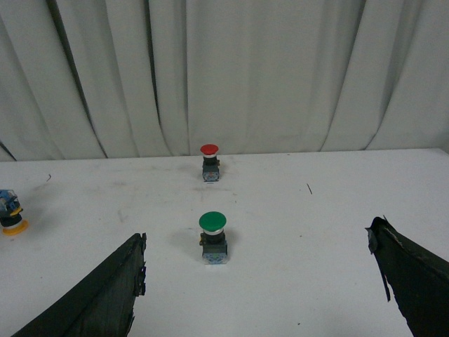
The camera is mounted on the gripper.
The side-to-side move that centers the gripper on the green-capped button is 25 mm to the left.
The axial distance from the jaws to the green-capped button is 223 mm.
